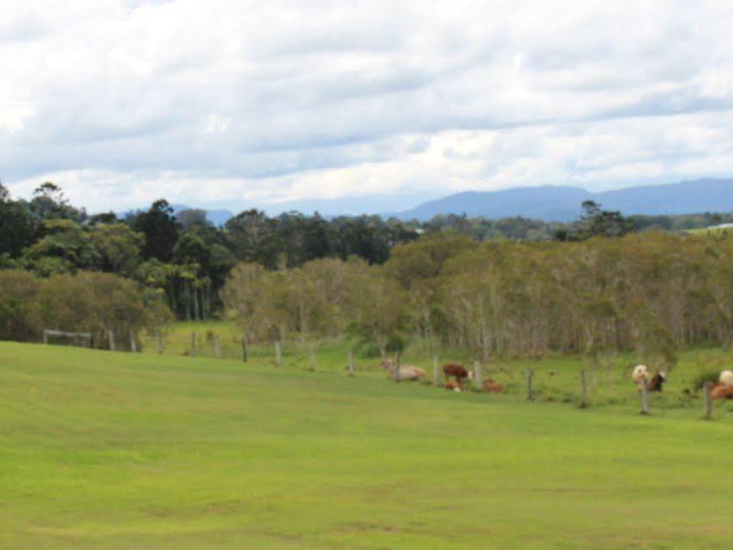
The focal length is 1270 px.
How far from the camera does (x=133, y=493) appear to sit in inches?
883

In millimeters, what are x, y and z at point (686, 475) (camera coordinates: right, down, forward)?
(6570, 4121, 26065)

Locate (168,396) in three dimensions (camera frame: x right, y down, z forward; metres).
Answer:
(-6.32, 3.87, 40.22)

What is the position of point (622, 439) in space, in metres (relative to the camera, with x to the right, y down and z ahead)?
(7.02, 4.53, 34.77)

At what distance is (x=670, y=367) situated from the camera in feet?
211

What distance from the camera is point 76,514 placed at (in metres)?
19.9

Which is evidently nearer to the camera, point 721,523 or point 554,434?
point 721,523

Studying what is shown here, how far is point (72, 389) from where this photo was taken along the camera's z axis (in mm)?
39527

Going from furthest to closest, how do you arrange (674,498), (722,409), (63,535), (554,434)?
(722,409) > (554,434) > (674,498) > (63,535)

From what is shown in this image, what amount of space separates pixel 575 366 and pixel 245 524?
191 ft

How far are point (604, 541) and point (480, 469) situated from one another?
8.64 meters

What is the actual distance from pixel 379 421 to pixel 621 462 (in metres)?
11.7

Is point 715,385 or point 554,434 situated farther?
point 715,385

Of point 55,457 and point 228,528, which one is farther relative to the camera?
point 55,457

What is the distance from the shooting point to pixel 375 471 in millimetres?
25798

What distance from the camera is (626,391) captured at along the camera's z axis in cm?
5935

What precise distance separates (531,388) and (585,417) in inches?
451

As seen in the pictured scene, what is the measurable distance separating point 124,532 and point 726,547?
8572 mm

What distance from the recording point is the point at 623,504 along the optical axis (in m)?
22.0

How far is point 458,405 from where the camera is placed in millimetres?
46049

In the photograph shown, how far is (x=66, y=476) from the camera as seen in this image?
2429cm

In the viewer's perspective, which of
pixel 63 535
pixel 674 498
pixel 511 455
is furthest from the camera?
pixel 511 455

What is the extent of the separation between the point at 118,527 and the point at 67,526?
762 millimetres
